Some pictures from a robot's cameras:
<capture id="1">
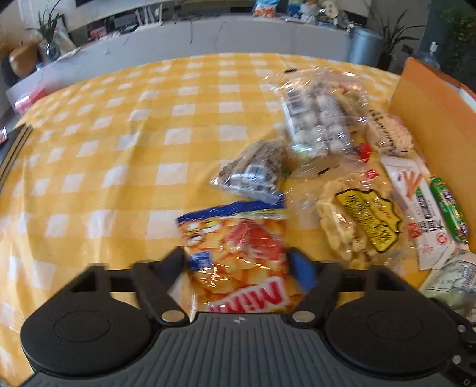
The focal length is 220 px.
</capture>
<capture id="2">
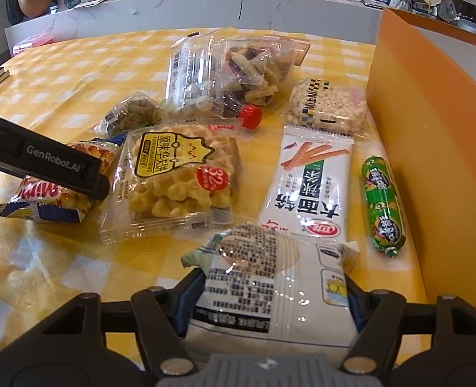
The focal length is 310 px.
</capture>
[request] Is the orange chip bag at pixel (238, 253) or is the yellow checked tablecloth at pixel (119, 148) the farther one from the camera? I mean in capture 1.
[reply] Of the two, the orange chip bag at pixel (238, 253) and the yellow checked tablecloth at pixel (119, 148), the farther is the yellow checked tablecloth.
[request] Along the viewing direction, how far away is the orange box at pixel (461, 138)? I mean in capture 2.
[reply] The distance between the lens and the orange box at pixel (461, 138) is 0.137 m.
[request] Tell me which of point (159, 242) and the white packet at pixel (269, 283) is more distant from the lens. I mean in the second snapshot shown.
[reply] Comparing how far point (159, 242) and the white packet at pixel (269, 283) are from the camera, the farther is point (159, 242).
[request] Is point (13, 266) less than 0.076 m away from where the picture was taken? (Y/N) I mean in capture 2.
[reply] N
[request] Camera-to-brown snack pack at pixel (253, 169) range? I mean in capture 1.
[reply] The depth of the brown snack pack at pixel (253, 169) is 0.173 m.
